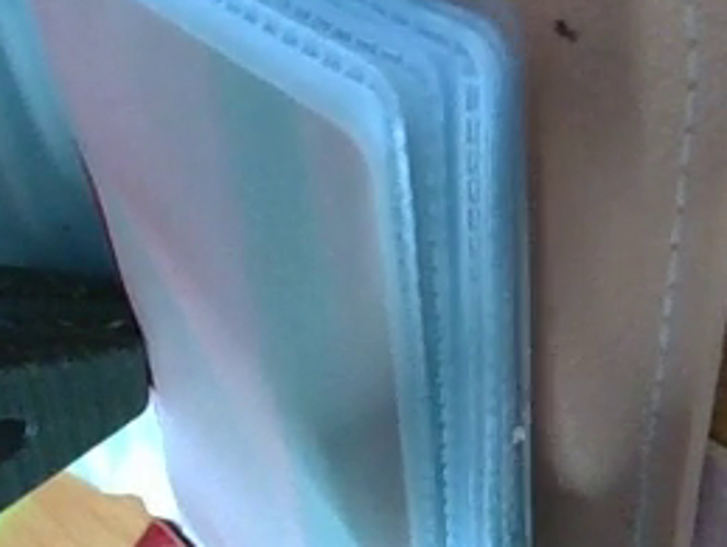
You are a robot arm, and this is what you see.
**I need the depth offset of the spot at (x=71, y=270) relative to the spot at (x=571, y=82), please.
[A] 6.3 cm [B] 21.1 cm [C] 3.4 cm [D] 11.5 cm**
[A]

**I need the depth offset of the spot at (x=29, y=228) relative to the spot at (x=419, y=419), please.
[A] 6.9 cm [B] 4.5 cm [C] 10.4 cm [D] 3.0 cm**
[B]

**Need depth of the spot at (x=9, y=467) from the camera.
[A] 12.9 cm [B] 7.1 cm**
[A]

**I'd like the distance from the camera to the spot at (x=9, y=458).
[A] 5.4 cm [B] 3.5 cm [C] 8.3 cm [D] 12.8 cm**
[D]

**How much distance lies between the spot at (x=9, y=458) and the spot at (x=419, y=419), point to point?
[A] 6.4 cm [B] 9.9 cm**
[A]

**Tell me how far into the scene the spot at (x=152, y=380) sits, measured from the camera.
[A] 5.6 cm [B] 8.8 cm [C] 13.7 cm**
[C]

